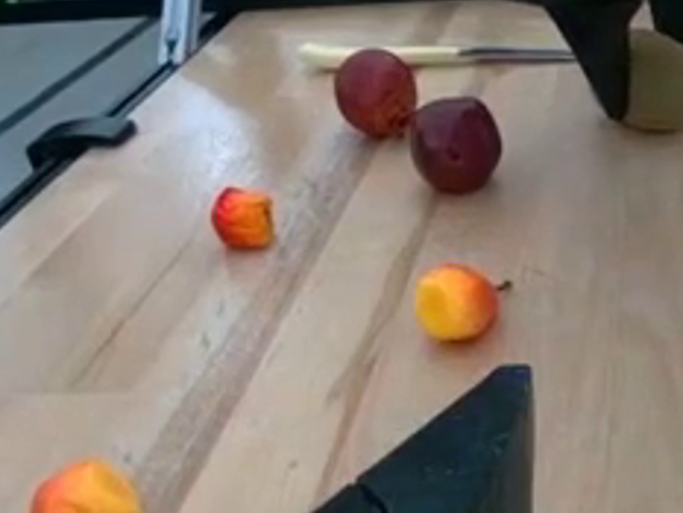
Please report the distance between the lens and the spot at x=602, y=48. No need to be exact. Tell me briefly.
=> Along the camera's viewing axis, the spot at x=602, y=48 is 47 cm out.
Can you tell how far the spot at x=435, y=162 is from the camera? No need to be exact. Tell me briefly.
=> The range from the camera to the spot at x=435, y=162 is 47 cm.
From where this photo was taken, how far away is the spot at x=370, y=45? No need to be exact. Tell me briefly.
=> The camera is separated from the spot at x=370, y=45 by 69 cm.
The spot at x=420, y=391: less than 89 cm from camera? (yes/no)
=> Yes
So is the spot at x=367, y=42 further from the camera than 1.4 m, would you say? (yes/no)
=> No
